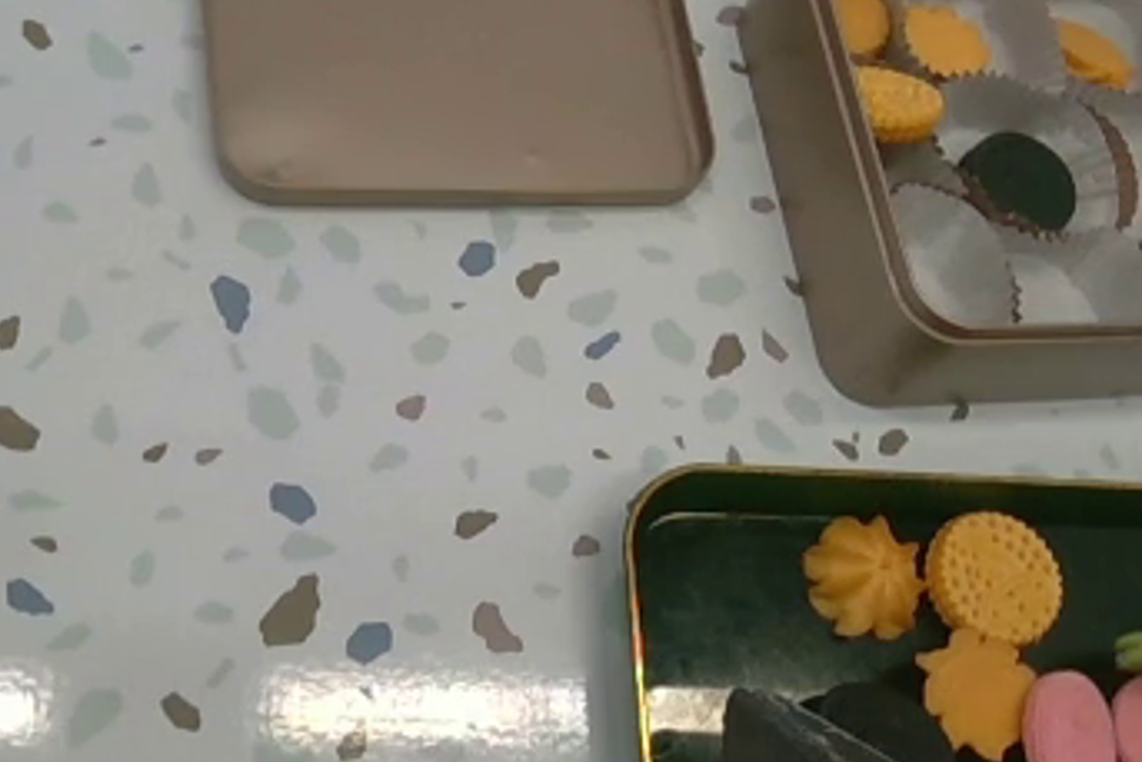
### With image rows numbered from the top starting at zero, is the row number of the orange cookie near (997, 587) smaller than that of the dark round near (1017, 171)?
no

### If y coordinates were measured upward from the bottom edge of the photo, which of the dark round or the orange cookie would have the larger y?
the dark round

